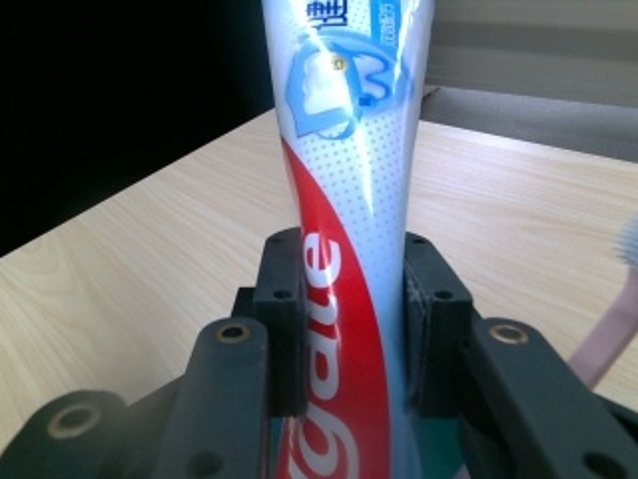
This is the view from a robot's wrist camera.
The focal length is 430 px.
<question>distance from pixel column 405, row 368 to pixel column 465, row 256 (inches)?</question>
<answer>Estimated: 8.2 in.</answer>
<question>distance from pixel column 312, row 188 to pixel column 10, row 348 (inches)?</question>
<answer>Estimated: 11.9 in.</answer>
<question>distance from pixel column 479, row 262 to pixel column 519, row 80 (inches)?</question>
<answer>Estimated: 48.5 in.</answer>
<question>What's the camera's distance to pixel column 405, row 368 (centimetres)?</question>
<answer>I'd estimate 8.8 cm.</answer>
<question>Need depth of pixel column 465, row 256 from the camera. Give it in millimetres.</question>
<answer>Close to 281 mm.</answer>
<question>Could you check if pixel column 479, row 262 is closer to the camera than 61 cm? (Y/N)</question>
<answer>Y.</answer>
